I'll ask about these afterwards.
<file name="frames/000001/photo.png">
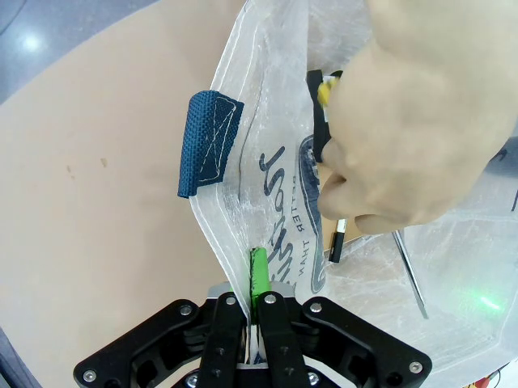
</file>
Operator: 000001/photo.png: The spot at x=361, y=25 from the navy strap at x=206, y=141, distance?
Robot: The distance is about 0.386 m.
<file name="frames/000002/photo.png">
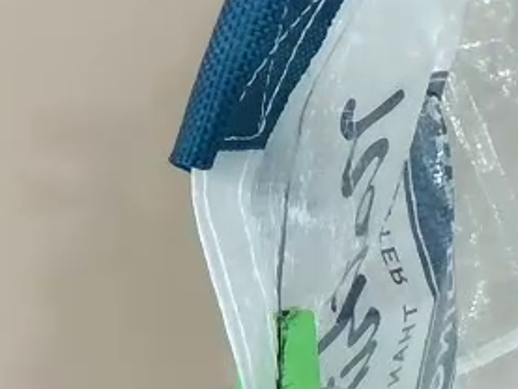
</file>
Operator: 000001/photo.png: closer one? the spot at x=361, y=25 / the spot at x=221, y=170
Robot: Going with the spot at x=221, y=170.
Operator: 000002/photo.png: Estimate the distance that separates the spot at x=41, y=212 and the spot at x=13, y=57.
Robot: Roughly 0.091 m in a straight line.
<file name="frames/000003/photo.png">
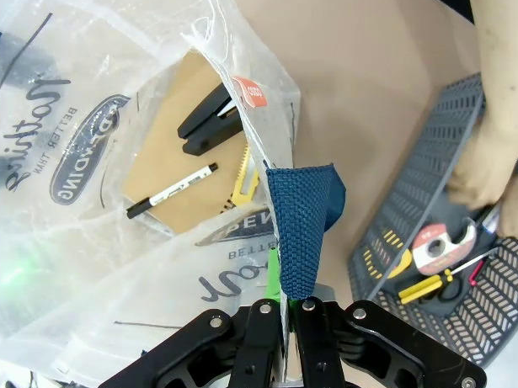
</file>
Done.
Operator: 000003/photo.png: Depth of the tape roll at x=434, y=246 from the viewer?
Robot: It's roughly 0.331 m from the lens.
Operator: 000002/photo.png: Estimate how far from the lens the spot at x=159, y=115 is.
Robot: Around 0.372 m.
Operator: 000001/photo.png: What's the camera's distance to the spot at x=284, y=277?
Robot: 0.196 m from the camera.
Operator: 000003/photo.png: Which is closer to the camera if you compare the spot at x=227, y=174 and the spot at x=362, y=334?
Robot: That would be the spot at x=362, y=334.
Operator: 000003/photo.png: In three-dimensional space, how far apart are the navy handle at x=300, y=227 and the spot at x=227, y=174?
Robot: Approximately 0.278 m.
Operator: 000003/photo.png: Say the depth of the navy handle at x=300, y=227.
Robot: The depth is 0.102 m.
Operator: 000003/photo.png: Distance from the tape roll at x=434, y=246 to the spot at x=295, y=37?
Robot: Straight line: 0.306 m.
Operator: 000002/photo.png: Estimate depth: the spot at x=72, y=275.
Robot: 0.376 m.
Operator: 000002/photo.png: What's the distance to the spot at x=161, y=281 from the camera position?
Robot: About 0.377 m.
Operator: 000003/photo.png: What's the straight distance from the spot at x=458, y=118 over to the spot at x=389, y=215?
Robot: roughly 0.129 m
